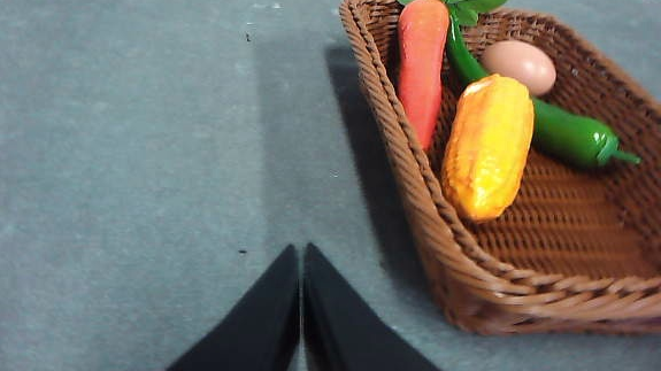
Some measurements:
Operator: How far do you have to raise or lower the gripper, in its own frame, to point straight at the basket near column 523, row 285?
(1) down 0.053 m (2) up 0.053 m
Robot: 1
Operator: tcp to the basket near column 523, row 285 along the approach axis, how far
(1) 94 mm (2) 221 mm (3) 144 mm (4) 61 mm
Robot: 4
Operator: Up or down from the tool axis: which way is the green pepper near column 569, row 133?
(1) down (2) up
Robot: 1
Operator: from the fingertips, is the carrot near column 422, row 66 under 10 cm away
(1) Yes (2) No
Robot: 2
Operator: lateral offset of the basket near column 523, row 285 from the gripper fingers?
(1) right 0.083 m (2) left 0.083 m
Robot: 1
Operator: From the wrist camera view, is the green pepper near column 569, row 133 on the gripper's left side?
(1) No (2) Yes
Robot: 1
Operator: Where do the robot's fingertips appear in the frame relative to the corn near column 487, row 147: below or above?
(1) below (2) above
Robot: 1
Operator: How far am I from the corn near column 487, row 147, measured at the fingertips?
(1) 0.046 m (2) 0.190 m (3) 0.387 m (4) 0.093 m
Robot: 2
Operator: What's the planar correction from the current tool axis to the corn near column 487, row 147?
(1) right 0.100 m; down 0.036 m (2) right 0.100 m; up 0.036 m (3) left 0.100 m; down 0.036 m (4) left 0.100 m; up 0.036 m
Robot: 1
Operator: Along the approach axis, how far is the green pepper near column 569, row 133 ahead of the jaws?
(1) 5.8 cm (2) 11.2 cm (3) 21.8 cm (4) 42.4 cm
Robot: 3
